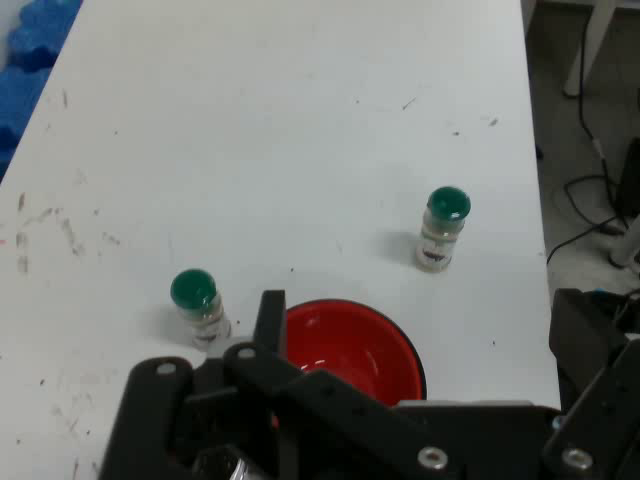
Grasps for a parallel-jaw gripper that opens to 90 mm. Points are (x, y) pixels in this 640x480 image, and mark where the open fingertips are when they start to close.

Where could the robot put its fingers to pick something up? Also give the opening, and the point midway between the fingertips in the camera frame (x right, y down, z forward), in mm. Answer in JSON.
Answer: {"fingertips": [[413, 211], [477, 227]], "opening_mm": 59, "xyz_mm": [114, -18, 556]}

